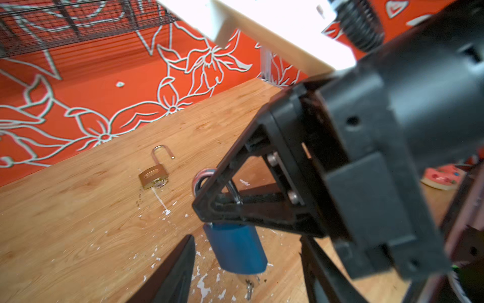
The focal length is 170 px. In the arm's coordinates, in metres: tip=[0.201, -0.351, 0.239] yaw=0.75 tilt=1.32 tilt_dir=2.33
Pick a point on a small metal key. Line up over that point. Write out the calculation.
Small metal key: at (248, 286)
Spot straight below the gripper: (248, 270)
Error right in the picture ~ -0.007 m
Error up in the picture ~ 0.026 m, after correcting for the viewing angle (in raw pixels, the point is below the landing spot)
Picture right, in the arm's axes = (cos(yaw), sin(yaw)) = (cos(0.75), sin(0.75)) = (0.732, 0.682)
Picture up, in the arm's axes = (-sin(yaw), cos(yaw)) = (-0.682, 0.732)
Move = error right * picture right + error up * picture up = -0.007 * (0.732, 0.682) + 0.026 * (-0.682, 0.732) = (-0.023, 0.014) m
New position = tip + move = (0.201, -0.351) + (-0.023, 0.014) = (0.178, -0.337) m
Length of the move = sqrt((-0.023)**2 + 0.014**2) = 0.027 m
Lined up to begin with (within 0.02 m)? 0.027 >= 0.02, so no
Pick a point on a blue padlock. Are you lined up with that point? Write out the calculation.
Blue padlock: at (236, 249)
Spot straight below the gripper: (248, 270)
Error right in the picture ~ -0.007 m
Error up in the picture ~ 0.008 m
Picture right, in the arm's axes = (cos(yaw), sin(yaw)) = (cos(0.75), sin(0.75)) = (0.732, 0.682)
Picture up, in the arm's axes = (-sin(yaw), cos(yaw)) = (-0.682, 0.732)
Move = error right * picture right + error up * picture up = -0.007 * (0.732, 0.682) + 0.008 * (-0.682, 0.732) = (-0.011, 0.001) m
New position = tip + move = (0.201, -0.351) + (-0.011, 0.001) = (0.190, -0.350) m
Length of the move = sqrt((-0.011)**2 + 0.001**2) = 0.011 m
Lined up (within 0.02 m)? 0.011 < 0.02, so yes
